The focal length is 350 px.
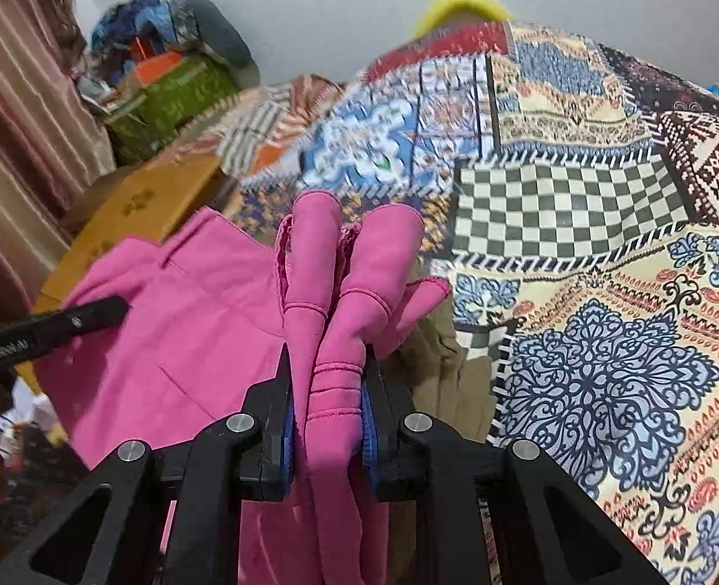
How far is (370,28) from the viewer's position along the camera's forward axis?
3.243ft

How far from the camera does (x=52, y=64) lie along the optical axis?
2.731 ft

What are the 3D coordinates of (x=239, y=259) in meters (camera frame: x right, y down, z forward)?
(-0.070, -0.019, 0.200)

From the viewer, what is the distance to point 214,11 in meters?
0.943

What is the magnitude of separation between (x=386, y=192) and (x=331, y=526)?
0.285 metres

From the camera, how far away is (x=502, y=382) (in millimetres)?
189

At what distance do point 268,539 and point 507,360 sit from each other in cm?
16.5

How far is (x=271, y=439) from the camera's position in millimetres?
74

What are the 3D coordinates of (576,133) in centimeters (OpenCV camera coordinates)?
(21.0, -14.4, 26.3)

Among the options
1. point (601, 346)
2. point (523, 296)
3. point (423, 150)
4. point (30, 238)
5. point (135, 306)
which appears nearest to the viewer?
point (601, 346)

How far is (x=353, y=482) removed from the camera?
3.55 inches

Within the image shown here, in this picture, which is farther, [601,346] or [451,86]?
[451,86]

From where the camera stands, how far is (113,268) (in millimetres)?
197

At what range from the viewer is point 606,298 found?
18.1 cm

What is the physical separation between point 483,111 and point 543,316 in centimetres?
21.5

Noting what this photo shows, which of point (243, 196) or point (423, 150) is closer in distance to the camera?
point (423, 150)

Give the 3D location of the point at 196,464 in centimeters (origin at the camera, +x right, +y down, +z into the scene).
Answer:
(-3.2, 3.6, 6.1)

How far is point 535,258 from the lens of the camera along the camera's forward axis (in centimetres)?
24.9

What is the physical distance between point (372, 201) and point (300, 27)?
1.163 meters

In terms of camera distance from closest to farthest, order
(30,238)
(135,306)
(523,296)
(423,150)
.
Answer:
(135,306)
(523,296)
(423,150)
(30,238)

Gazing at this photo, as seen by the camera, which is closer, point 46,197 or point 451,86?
point 451,86

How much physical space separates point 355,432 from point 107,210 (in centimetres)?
75.8

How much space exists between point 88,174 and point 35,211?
11.33 inches
